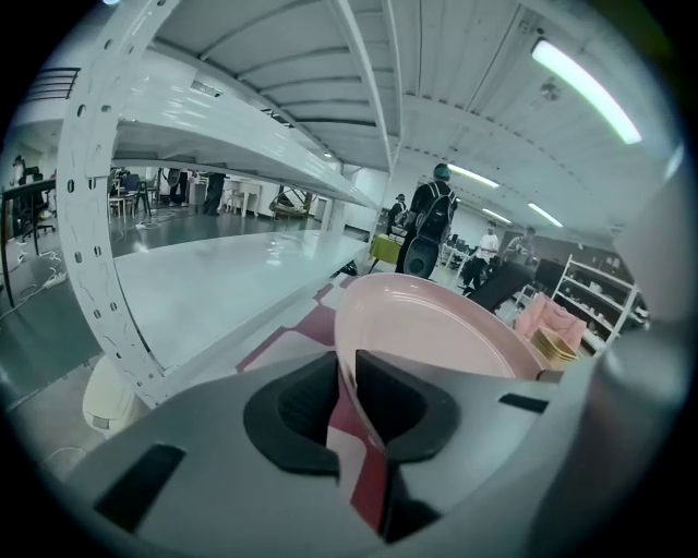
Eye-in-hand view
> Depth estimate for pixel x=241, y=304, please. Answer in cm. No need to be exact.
Approx. 37 cm.
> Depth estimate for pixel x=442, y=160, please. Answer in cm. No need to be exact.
Approx. 329 cm.
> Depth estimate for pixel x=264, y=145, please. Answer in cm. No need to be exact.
Approx. 20 cm.
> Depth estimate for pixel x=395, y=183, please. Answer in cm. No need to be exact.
Approx. 457 cm.
